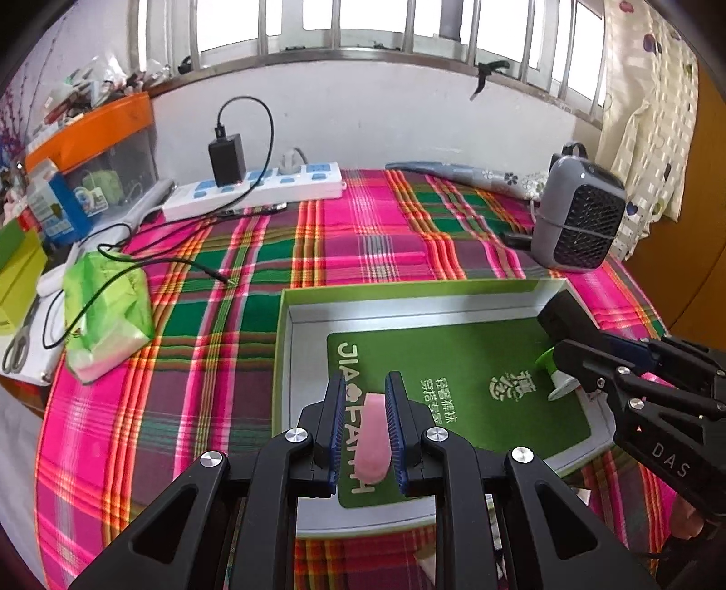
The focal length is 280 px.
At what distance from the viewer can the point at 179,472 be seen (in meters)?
0.123

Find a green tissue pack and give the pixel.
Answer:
[106,312]

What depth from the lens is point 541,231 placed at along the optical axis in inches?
9.51

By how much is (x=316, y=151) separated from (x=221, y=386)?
0.495m

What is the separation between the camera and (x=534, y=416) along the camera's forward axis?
0.156 meters

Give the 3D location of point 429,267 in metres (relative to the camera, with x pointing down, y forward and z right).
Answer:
(-0.038, 0.252, 0.063)

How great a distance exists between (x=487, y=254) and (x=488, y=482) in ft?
0.821

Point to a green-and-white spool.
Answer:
(556,374)

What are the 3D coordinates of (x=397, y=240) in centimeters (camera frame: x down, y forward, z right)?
(-6.7, 26.9, 3.5)

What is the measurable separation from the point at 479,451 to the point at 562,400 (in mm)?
148

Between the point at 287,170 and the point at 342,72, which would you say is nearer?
the point at 287,170

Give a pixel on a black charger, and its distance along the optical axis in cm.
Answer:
[254,186], 30.9 cm

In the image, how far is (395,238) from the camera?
27.1 cm

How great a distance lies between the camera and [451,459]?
0.066 metres

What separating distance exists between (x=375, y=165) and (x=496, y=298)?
445 mm

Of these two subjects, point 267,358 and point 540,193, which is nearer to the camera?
point 267,358

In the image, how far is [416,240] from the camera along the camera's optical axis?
26.9 centimetres

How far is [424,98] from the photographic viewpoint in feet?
1.416

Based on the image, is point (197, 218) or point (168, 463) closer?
point (168, 463)

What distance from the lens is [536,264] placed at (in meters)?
0.265
